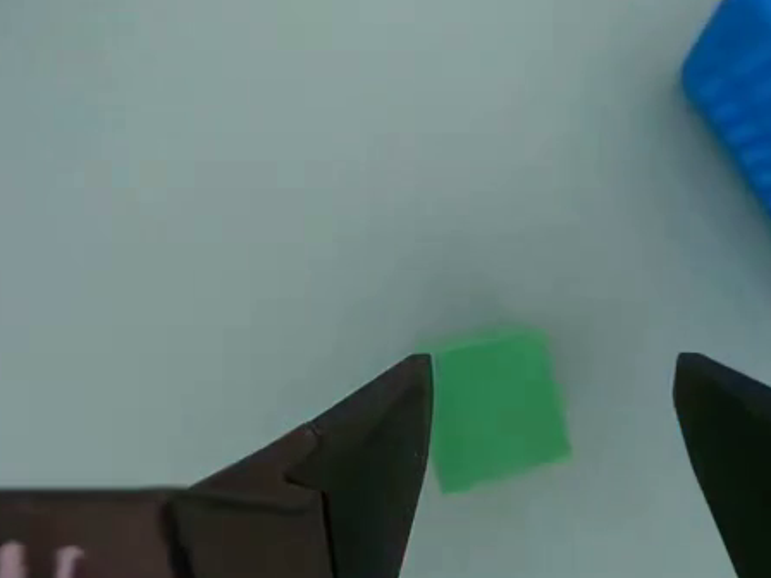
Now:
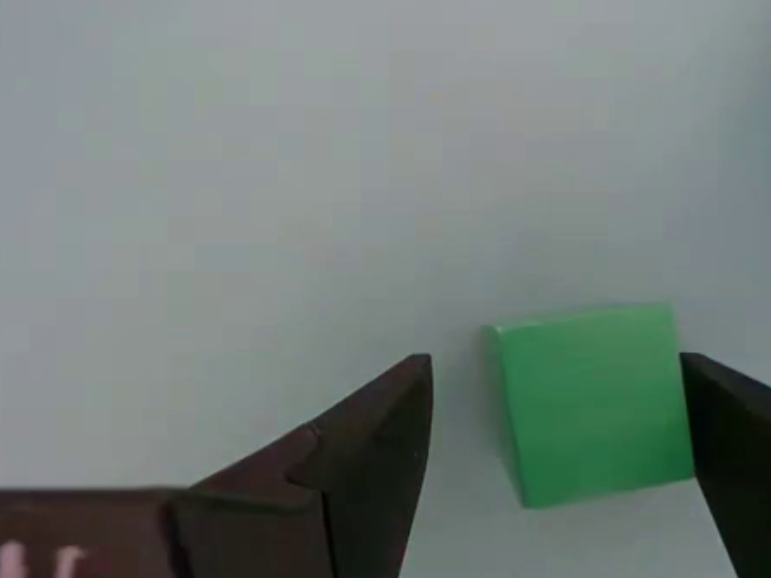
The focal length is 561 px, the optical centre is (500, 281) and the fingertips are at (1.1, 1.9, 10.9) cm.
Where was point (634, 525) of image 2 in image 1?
[527, 502]
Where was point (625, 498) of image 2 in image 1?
[517, 479]
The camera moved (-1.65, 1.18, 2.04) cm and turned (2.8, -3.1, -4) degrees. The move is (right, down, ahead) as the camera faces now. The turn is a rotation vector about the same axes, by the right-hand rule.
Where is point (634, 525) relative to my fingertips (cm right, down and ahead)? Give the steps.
Same point in image 1: (527, 502)
Lens distortion: small
Without the rotation = (527, 502) rotated by (-2.8, 3.1, 4) degrees = (542, 538)
Parallax in x = 542 - 634 = -92 px
Pixels from centre = 542 - 500 = 42 px
Depth = (focal length * move right - pixels from centre * move ahead) / parallax = (561 * (-1.65) - 42 * 2.04) / (-92) = (-925.65 - 85.68) / (-92) = -1011.33 / (-92) = 11.0 cm
Right of the camera = (x - centre x) * depth / focal length = (634 - 500) * 11.0 / 561 = 2.6 cm
Down from the camera = (y - centre y) * depth / focal length = (525 - 281) * 11.0 / 561 = 4.8 cm
From the fingertips = (right, down, depth) - fingertips = (2.6, 4.8, 11.0) - (1.1, 1.9, 10.9) = (1.5, 2.9, 0.1) cm
Between the fingers? no
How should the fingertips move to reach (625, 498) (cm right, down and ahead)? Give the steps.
Same point in image 1: (517, 479)
Lens distortion: small
Without the rotation = (517, 479) rotated by (-2.8, 3.1, 4) degrees = (533, 513)
Parallax in x = 533 - 625 = -92 px
Pixels from centre = 533 - 500 = 33 px
Depth = (focal length * move right - pixels from centre * move ahead) / parallax = (561 * (-1.65) - 33 * 2.04) / (-92) = (-925.65 - 67.32) / (-92) = -992.97 / (-92) = 10.8 cm
Right of the camera = (x - centre x) * depth / focal length = (625 - 500) * 10.8 / 561 = 2.4 cm
Down from the camera = (y - centre y) * depth / focal length = (498 - 281) * 10.8 / 561 = 4.2 cm
From the fingertips = (right, down, depth) - fingertips = (2.4, 4.2, 10.8) - (1.1, 1.9, 10.9) = (1.3, 2.3, -0.1) cm
Between the fingers? no
